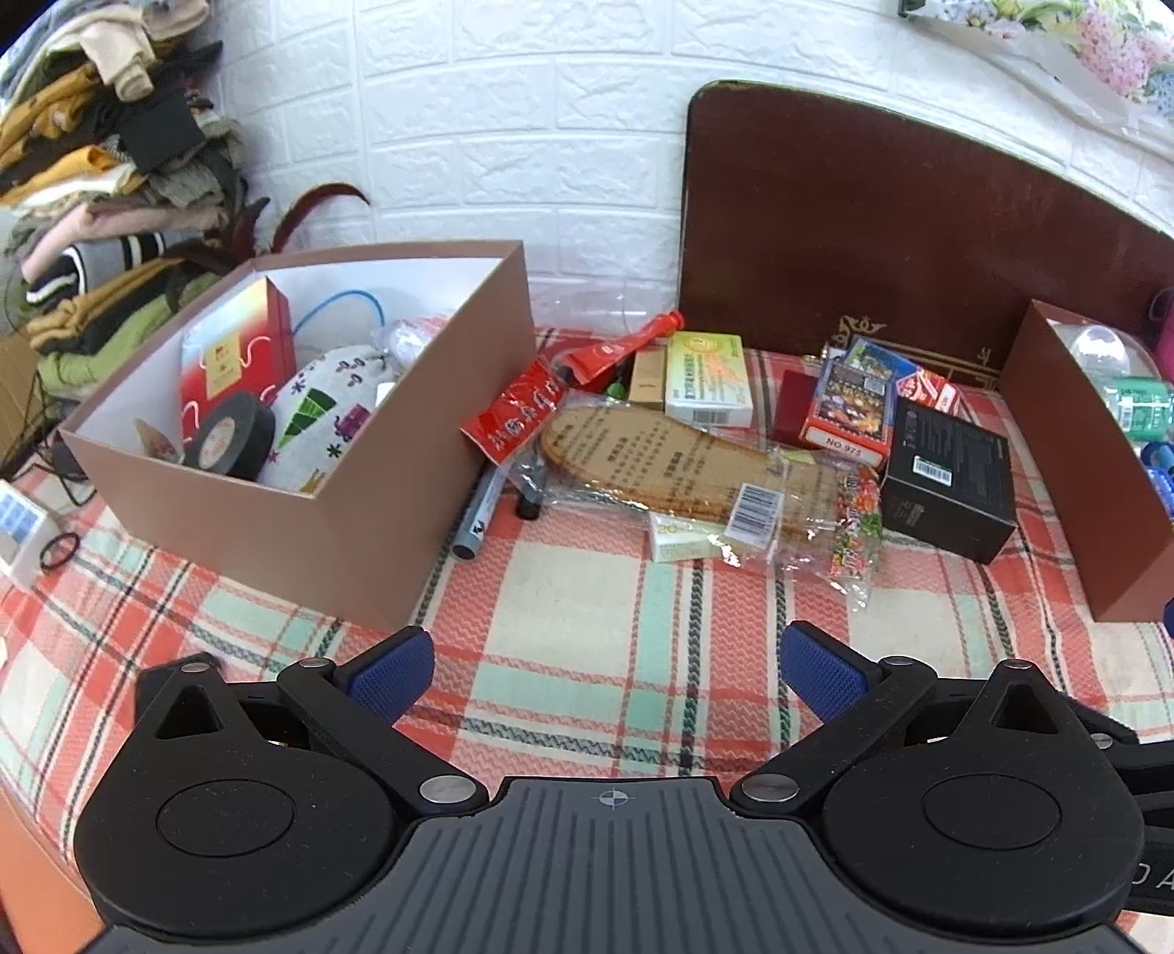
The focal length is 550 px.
If I'm looking through this camera, how far away is the red packet near column 515, row 415 in centimetres? Tell me briefly.
Roughly 36.6 centimeters.

Width across the red packet near column 515, row 415, please. (in centimetres) Tell me briefly.
roughly 3.6 centimeters

Please compare the brown box near column 352, row 551 and the grey marker near column 470, row 534 and say which is nearer to the camera. Tell me briefly.
the brown box

